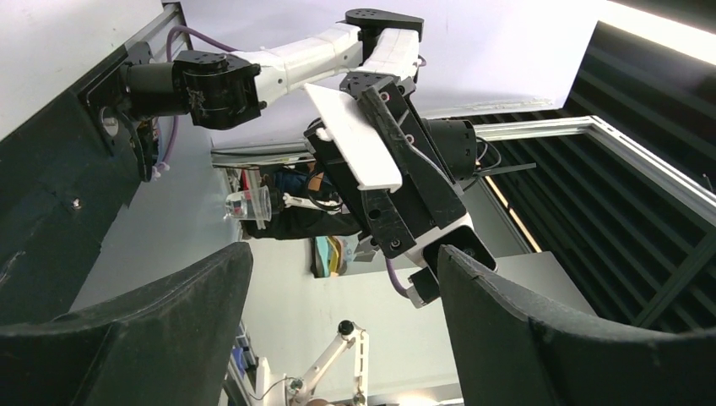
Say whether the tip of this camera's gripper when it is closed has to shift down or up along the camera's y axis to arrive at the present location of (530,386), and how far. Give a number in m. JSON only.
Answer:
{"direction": "down", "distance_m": 0.017}

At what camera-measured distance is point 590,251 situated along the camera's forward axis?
9.556ft

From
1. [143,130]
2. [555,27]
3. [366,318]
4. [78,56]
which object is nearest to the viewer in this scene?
[78,56]

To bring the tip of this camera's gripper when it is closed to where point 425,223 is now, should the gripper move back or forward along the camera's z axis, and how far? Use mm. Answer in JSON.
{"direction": "forward", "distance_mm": 94}

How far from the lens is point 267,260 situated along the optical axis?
3.016 meters

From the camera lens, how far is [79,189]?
1.091 ft

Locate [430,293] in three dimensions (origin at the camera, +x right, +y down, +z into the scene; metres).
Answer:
(0.053, 0.061, 0.262)

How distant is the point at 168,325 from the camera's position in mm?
84

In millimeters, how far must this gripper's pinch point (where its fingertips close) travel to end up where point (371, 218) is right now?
75

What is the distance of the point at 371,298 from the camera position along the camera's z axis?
2.885 metres

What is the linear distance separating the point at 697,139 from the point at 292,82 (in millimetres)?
2613

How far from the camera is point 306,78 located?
1.609ft

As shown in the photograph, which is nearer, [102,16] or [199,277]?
[199,277]

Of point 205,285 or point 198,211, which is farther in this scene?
point 198,211

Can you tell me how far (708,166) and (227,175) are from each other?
259.5 centimetres

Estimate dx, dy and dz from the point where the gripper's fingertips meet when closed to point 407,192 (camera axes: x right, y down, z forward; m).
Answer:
(0.037, -0.026, 0.079)

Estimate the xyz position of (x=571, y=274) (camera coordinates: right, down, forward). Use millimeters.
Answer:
(1820, 563, 3063)

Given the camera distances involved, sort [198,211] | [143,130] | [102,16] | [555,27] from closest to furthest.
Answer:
[102,16] → [143,130] → [198,211] → [555,27]

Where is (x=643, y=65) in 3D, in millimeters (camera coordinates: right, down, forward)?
(1852, -912, 2321)

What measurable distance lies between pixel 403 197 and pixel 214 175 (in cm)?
66.3

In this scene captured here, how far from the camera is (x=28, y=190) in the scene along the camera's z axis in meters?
0.273

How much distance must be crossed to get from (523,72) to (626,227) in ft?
7.219

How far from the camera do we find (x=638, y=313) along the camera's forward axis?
255.8 cm

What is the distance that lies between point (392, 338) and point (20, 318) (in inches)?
104.65

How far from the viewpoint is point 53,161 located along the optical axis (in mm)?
303

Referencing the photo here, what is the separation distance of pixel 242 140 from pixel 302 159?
141 millimetres

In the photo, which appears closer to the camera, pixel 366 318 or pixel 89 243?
pixel 89 243
